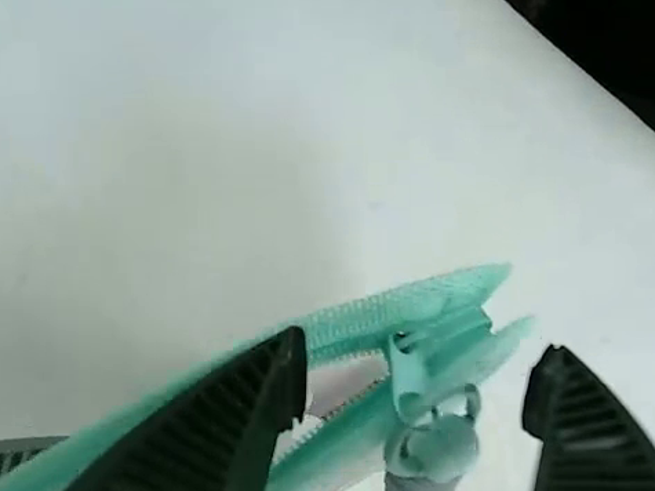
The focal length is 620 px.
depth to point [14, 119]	14 inches
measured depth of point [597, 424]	4 inches
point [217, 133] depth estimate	14 inches
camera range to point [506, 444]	13 inches
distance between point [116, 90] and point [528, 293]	10 inches
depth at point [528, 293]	14 inches
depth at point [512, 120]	16 inches
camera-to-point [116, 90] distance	14 inches
